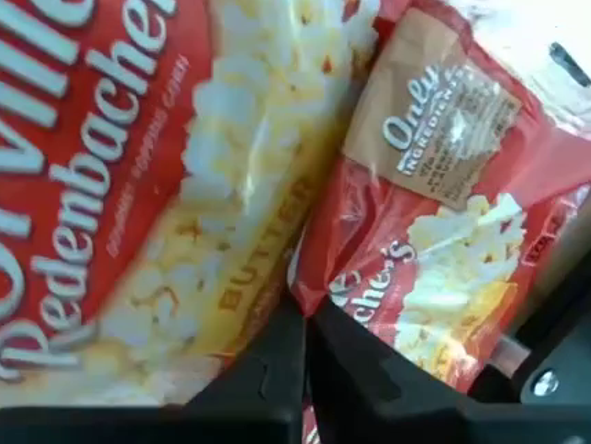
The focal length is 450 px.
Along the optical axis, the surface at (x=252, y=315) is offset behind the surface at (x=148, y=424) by 6.5 cm.
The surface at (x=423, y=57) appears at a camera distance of 9.1 cm.
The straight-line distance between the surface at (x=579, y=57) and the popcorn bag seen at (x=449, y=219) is 5.8 cm.
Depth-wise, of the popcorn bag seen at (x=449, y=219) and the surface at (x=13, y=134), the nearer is the surface at (x=13, y=134).
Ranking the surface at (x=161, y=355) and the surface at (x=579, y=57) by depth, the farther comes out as the surface at (x=579, y=57).
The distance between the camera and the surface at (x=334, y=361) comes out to 7.5 cm.
